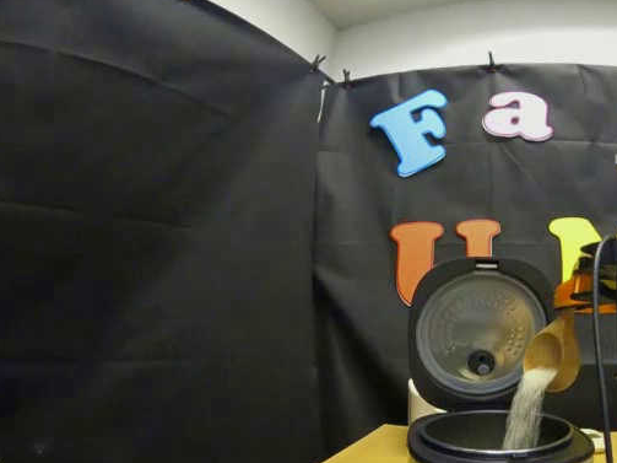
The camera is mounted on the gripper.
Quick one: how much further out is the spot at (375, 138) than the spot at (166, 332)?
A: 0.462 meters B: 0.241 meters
A
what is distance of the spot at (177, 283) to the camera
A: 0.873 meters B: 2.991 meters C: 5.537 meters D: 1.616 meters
A
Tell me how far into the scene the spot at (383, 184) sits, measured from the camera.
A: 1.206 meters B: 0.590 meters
A
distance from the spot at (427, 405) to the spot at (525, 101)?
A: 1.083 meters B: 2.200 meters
A
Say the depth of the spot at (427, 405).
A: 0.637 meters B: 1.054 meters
A
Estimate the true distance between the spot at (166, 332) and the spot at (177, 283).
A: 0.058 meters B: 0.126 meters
B
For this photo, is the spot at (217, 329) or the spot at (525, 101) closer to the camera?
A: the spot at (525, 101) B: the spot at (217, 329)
B
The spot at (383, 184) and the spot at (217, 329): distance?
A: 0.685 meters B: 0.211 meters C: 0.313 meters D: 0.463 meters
A
